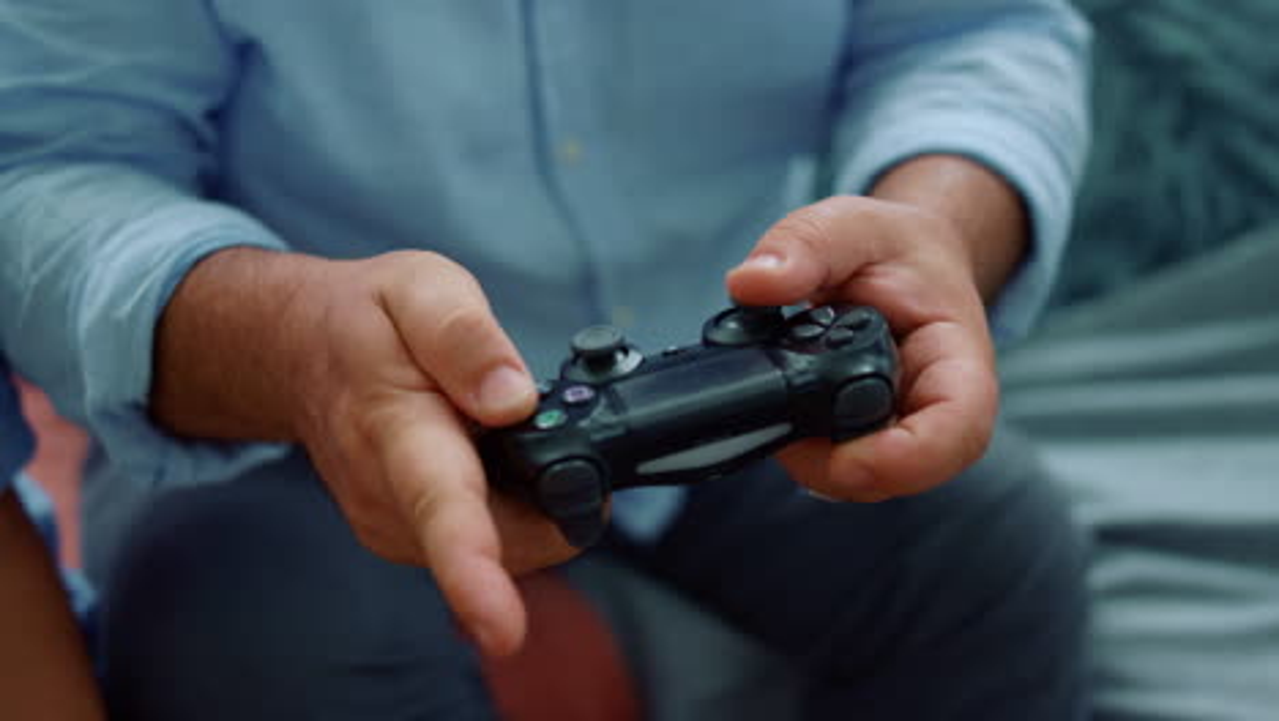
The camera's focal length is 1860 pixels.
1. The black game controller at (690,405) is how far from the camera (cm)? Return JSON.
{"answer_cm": 61.7}
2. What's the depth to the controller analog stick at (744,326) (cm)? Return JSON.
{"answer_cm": 65.5}
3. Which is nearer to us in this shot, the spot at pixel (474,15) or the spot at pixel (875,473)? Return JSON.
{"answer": "spot at pixel (875,473)"}
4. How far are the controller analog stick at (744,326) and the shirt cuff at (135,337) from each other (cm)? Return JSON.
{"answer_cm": 23.2}
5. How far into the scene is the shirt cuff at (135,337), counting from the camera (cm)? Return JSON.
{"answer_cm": 70.2}
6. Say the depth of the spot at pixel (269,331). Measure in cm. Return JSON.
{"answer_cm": 68.0}
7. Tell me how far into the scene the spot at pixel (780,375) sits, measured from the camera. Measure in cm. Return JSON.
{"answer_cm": 62.7}
